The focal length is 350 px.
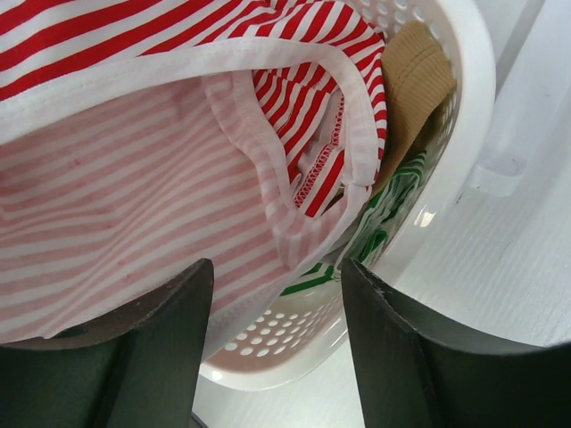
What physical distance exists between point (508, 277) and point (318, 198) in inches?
4.96

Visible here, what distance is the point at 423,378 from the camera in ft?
0.210

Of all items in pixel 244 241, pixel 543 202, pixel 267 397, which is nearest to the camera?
pixel 244 241

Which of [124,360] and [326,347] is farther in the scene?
[326,347]

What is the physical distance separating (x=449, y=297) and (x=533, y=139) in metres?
0.102

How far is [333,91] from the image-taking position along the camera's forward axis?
17.7 centimetres

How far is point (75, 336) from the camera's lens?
69mm

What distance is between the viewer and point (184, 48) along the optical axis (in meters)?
0.137

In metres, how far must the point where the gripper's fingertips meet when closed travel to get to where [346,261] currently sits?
0.030

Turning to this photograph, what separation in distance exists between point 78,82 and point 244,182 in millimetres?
82

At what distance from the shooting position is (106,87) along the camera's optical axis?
12.5 centimetres

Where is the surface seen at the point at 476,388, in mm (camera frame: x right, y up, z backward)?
(28, -25, -51)

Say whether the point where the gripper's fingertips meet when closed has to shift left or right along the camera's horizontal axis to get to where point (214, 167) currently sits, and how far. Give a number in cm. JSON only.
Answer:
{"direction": "left", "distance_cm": 3.2}

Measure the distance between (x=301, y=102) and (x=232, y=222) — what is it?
0.072 meters

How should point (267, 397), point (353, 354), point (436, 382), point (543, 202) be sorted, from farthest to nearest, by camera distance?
point (267, 397) → point (543, 202) → point (353, 354) → point (436, 382)

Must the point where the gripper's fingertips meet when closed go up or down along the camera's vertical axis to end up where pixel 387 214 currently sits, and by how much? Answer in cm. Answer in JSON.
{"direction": "up", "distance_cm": 2.2}

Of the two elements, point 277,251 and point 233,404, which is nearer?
point 277,251

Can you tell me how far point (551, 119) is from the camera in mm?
179

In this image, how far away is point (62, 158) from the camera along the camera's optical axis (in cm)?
15.7

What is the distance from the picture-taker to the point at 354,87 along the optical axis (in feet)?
0.544

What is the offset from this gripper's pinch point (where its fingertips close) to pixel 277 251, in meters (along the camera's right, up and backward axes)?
(0.000, 0.004, -0.022)

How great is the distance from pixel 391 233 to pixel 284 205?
0.054 metres

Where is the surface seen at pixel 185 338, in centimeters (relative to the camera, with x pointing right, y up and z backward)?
(-3.0, -3.6, -10.4)

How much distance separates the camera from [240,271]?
160 mm

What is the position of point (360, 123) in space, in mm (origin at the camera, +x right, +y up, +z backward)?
(35, 43, -161)

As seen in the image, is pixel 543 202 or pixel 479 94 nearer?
pixel 479 94

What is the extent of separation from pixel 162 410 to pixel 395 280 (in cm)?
10.6
